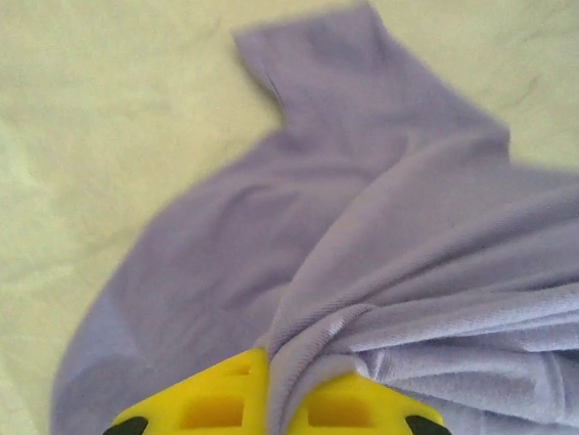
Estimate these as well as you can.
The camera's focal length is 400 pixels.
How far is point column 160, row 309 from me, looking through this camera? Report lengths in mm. 294 mm.
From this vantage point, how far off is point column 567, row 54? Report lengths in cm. 47.1 cm.
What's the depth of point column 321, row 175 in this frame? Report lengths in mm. 354 mm.
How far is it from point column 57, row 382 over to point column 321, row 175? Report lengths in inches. 10.1 in.
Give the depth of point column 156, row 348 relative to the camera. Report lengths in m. 0.283 m.
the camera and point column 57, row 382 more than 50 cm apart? Nope.
